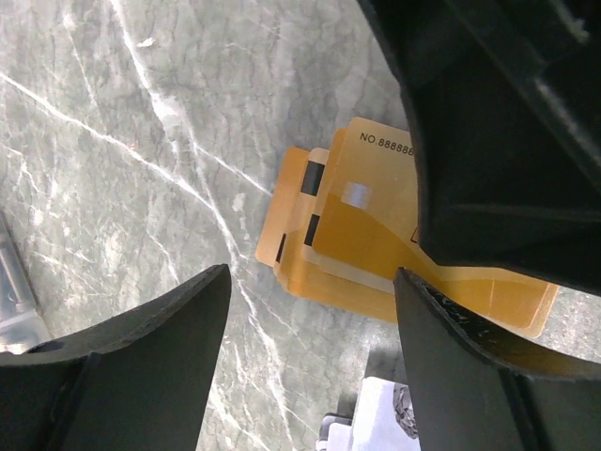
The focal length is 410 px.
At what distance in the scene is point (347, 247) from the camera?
0.513 feet

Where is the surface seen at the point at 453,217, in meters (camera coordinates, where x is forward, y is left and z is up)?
(0.110, -0.043, 0.002)

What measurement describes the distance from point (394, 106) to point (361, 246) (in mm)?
58

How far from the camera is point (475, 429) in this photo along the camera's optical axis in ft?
0.222

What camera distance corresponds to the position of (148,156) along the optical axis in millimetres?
198

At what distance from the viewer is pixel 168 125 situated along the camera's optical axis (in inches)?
7.57

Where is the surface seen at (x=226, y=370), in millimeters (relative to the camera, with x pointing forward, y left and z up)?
(202, 36, -71)

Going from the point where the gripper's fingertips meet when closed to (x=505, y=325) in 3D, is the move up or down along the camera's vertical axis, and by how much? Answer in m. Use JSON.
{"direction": "down", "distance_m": 0.018}

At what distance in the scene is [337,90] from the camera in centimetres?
16.7

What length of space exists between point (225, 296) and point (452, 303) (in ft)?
0.253

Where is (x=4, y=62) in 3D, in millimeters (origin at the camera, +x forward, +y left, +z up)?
(215, 150, 83)

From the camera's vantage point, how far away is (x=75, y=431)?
2.49 inches

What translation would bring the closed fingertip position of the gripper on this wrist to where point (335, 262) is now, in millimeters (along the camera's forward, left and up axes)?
(10, -10, 4)

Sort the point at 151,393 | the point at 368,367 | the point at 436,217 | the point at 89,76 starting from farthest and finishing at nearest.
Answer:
the point at 89,76, the point at 368,367, the point at 436,217, the point at 151,393

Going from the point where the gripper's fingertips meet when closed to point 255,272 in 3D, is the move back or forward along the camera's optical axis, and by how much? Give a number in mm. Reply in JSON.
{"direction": "forward", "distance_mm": 40}

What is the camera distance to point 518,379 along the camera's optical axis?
0.052 metres

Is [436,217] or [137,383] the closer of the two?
[137,383]

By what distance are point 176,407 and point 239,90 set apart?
0.427ft

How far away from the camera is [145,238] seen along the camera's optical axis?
205 mm

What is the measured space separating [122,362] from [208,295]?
50 millimetres

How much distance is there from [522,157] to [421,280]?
0.179 ft

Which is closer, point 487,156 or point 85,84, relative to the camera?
point 487,156

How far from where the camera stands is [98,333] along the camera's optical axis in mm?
87

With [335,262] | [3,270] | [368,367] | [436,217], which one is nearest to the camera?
[436,217]

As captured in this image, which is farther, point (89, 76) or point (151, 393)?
point (89, 76)

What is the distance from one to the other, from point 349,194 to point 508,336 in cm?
8.2

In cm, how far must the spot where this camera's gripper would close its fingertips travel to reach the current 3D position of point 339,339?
4.8
